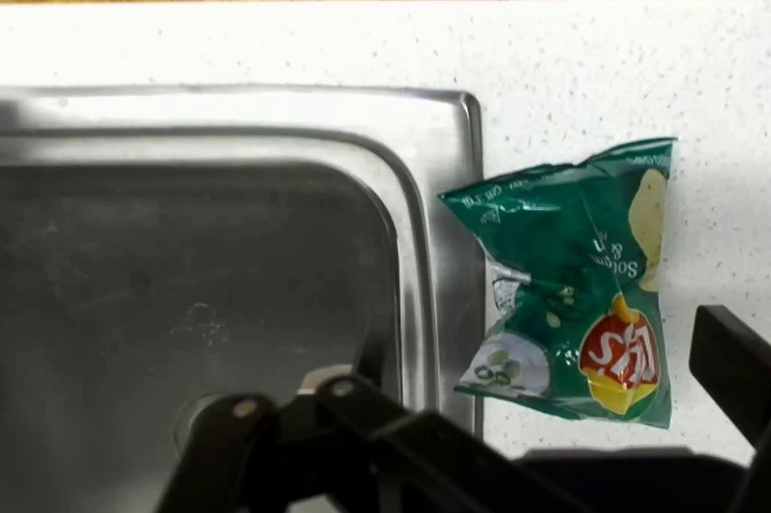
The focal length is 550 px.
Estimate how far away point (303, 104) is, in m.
0.285
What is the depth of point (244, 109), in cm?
28.8
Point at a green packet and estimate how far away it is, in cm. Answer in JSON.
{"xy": [564, 220], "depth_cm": 25.3}
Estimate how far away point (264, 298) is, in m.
0.469
